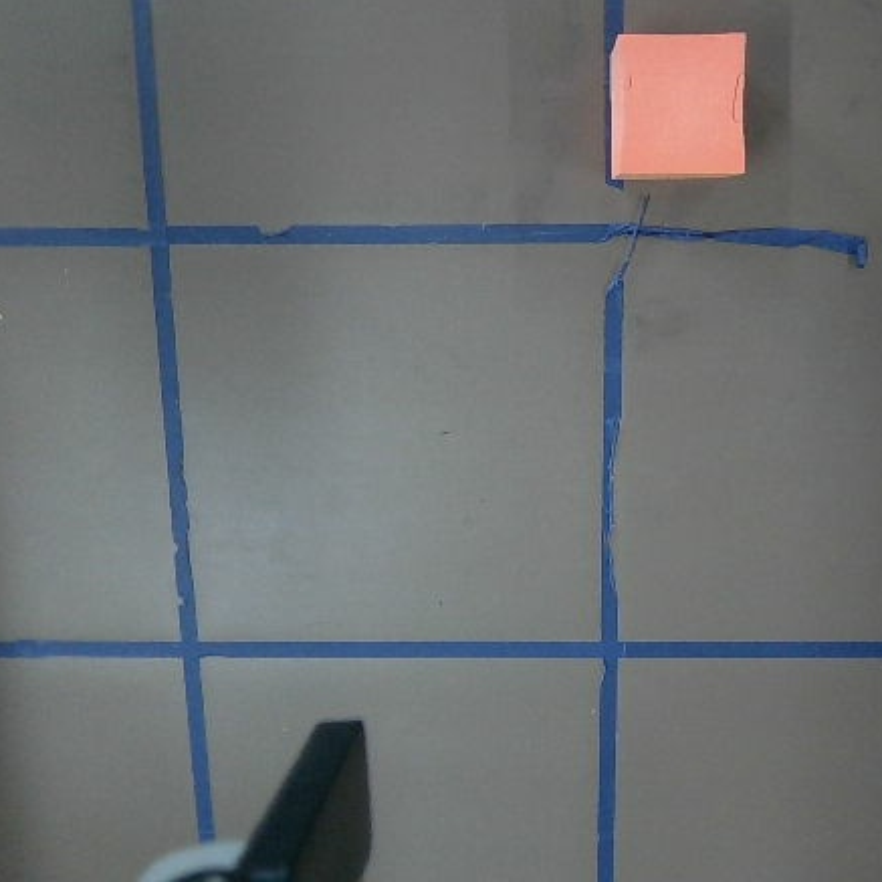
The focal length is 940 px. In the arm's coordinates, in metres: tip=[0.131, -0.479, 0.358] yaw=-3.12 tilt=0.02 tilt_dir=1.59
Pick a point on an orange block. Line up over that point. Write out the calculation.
Orange block: pixel (675, 83)
Where the gripper would land: (603, 424)
Gap right in the image ≈ 0.035 m
Gap up in the image ≈ 0.168 m
Image right, in the arm's axes = (cos(yaw), sin(yaw)) = (cos(-3.12), sin(-3.12)) = (-1.000, -0.022)
Image up, in the arm's axes = (-sin(yaw), cos(yaw)) = (0.022, -1.000)
Move = gap right × image right + gap up × image up = 0.035 × (-1.000, -0.022) + 0.168 × (0.022, -1.000) = (-0.031, -0.169) m
Goal = tip + move = (0.131, -0.479) + (-0.031, -0.169) = (0.100, -0.648) m
Length of the move = √((-0.031)² + (-0.169)²) = 0.172 m
Lined up to begin with (within 0.02 m)? 0.172 ≥ 0.02, so no
